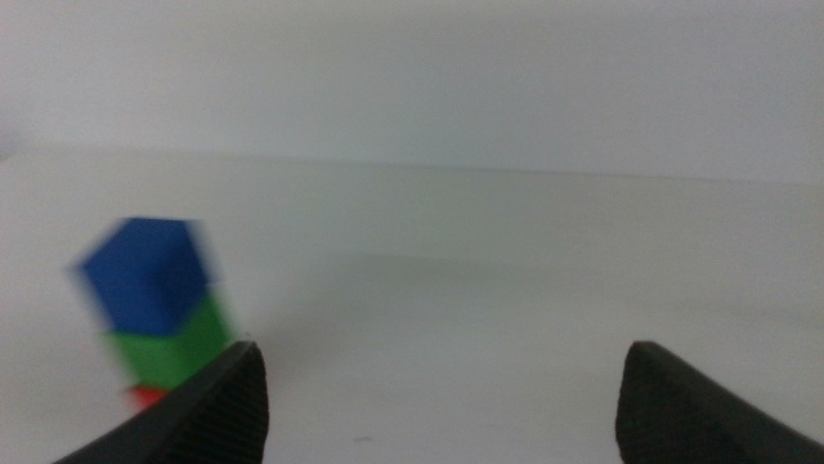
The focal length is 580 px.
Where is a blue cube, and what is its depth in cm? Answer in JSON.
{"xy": [144, 271], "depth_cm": 32.5}
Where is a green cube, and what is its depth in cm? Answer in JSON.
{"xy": [164, 358], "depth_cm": 35.9}
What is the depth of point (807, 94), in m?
0.525
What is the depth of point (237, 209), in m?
0.605
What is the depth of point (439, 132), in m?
0.626
